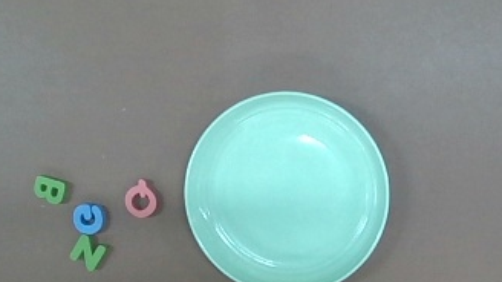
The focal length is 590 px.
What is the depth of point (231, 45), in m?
0.57
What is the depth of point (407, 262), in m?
0.60
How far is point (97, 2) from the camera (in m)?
0.57
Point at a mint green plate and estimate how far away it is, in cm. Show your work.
Pixel: (285, 175)
Edges: (214, 121), (359, 266)
Size in pixels = √((359 - 214)² + (266 - 121)²) = 205 px
Real size ≈ 19.8 cm
Depth = focal length × real size / size in pixels = 590 × 19.8 / 205 = 57.0 cm
